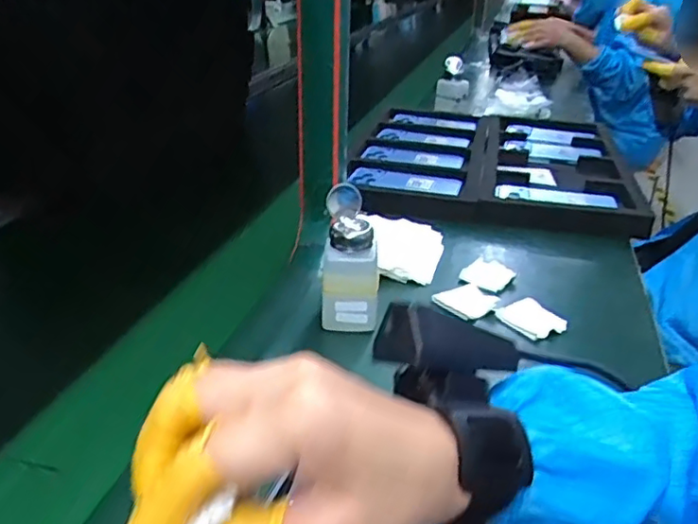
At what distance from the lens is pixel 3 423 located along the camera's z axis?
4.144 ft

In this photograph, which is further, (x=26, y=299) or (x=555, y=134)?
(x=26, y=299)

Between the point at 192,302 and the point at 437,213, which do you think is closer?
the point at 192,302

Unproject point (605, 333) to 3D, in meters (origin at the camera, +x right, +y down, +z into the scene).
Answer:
(0.243, 0.068, 0.574)

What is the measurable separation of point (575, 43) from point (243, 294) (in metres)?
1.23

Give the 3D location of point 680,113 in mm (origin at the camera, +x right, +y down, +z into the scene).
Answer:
(546, -245, 1001)

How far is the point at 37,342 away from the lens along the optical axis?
4.223 ft

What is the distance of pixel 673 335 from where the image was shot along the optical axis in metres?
0.91

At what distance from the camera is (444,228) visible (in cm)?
77.3

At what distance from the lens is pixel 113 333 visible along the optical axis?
134.5 centimetres

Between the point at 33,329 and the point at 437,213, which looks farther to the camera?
the point at 33,329

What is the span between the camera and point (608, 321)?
58.7 centimetres

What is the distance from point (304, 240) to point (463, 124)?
553mm

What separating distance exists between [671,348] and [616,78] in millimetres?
826

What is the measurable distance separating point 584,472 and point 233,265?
20.01 inches

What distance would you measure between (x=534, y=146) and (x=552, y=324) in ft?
1.72

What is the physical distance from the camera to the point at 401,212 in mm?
800

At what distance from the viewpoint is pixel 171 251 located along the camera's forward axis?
139.2 centimetres

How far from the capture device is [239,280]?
0.69 m

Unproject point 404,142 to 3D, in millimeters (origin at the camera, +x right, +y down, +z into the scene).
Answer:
(95, -205, 1040)

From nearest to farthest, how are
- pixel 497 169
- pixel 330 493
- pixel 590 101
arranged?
1. pixel 330 493
2. pixel 497 169
3. pixel 590 101

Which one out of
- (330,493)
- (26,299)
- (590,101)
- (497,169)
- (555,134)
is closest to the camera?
(330,493)

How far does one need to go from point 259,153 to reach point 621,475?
1180mm
